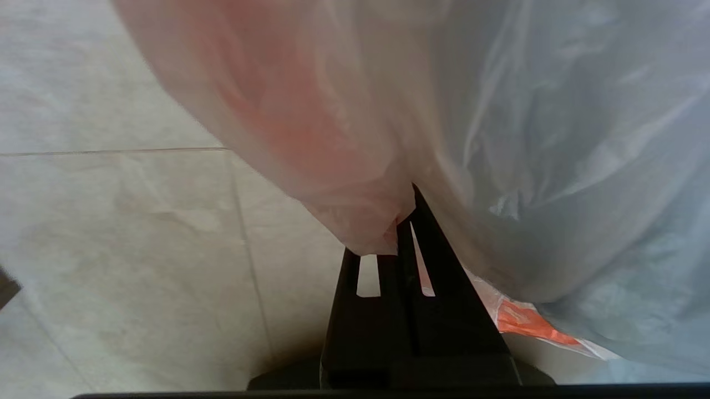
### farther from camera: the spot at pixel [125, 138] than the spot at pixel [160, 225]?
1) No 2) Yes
1

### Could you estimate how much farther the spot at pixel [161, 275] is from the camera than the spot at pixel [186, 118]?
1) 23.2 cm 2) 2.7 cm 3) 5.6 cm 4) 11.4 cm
4

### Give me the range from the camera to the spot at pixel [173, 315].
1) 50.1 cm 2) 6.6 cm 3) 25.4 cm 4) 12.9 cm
1

